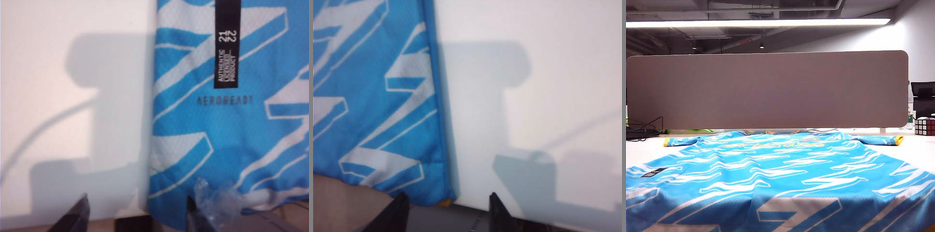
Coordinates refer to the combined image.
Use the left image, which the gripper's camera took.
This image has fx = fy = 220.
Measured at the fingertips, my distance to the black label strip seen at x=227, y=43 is 0.100 metres.
